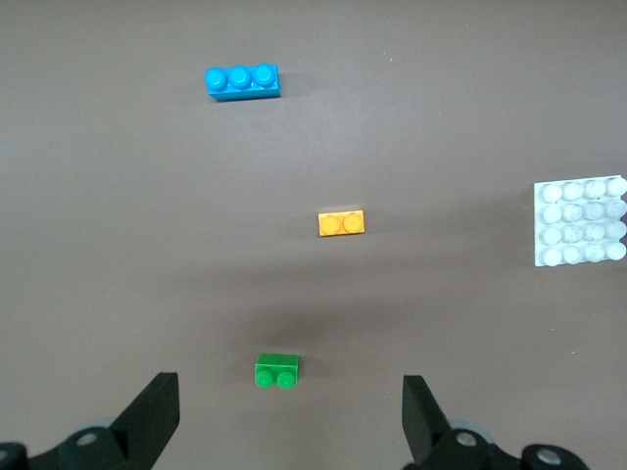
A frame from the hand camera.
Q1. In this photo, which way must the yellow block at 334,222 travel vertically to reach the blue brick at 242,82: up or down?
A1. up

Q2. Where is the yellow block at 334,222 vertically in the frame compared to the green brick at 277,369, up or down?
A2. up

Q3. In this photo, is the blue brick at 242,82 on the left or the right side of the gripper?
A3. left

Q4. is the robot's hand on the left or right of the green brick at 277,369 in this shot?
A4. right

Q5. Is the yellow block at 334,222 right of the claw? (Y/N)
A5. Y

